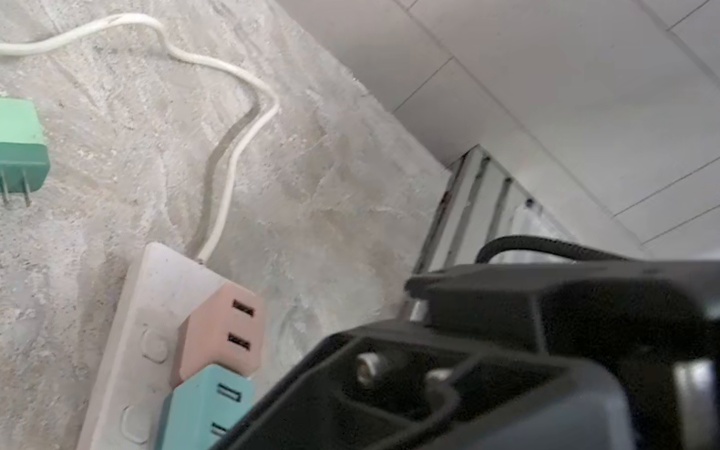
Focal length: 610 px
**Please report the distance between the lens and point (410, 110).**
Its depth is about 0.703 m.

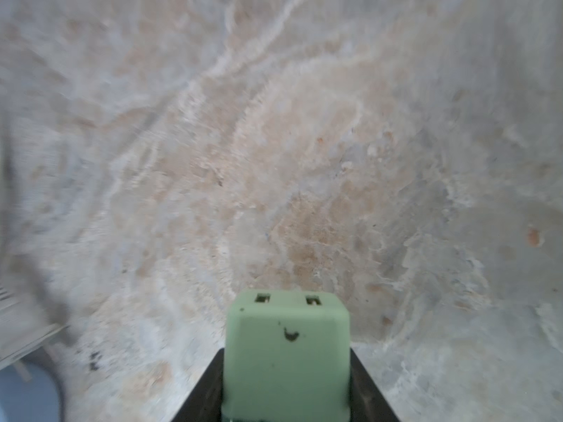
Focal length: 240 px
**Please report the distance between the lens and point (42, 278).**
Its depth is about 0.152 m.

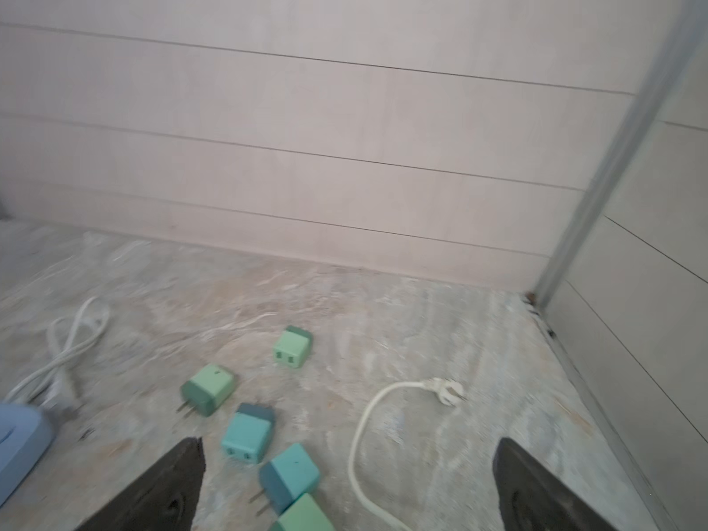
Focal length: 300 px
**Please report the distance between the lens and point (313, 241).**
Its depth is about 0.634 m.

